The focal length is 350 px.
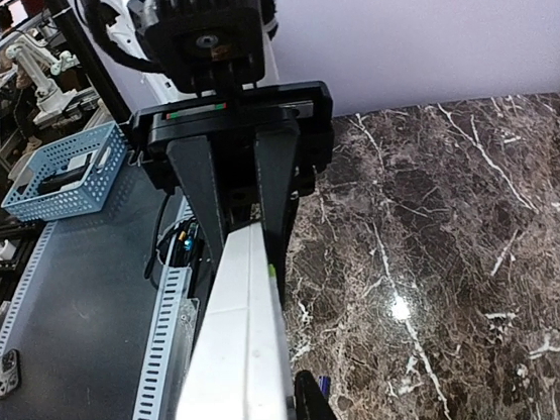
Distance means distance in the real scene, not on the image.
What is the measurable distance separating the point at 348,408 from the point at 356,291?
0.463 feet

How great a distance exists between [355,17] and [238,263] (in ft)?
1.897

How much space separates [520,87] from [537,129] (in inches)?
7.07

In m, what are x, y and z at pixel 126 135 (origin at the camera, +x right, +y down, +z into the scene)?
(-0.344, -0.168, 0.714)

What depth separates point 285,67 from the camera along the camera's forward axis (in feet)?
2.001

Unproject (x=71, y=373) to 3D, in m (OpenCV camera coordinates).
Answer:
(-0.305, 0.242, 0.407)

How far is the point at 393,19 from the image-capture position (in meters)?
0.533

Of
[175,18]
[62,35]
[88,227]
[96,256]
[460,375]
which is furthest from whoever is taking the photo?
[62,35]

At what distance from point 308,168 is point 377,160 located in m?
0.382

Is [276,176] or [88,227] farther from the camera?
[88,227]

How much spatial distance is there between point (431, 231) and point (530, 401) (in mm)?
249

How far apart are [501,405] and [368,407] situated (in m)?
0.145

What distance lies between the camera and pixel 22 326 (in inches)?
19.06

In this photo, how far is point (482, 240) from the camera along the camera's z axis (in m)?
0.399

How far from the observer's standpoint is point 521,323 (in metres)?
0.317

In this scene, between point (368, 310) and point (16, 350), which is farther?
point (16, 350)

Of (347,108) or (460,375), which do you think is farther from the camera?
(347,108)

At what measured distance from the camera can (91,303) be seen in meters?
0.485

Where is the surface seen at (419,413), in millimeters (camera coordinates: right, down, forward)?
(35, 49, 70)

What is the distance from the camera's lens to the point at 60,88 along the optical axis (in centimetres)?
105.7

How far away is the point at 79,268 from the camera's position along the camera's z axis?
54.4 cm

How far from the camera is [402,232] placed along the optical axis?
44.1cm

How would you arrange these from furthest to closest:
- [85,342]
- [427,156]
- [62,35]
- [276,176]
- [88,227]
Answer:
1. [62,35]
2. [88,227]
3. [427,156]
4. [85,342]
5. [276,176]
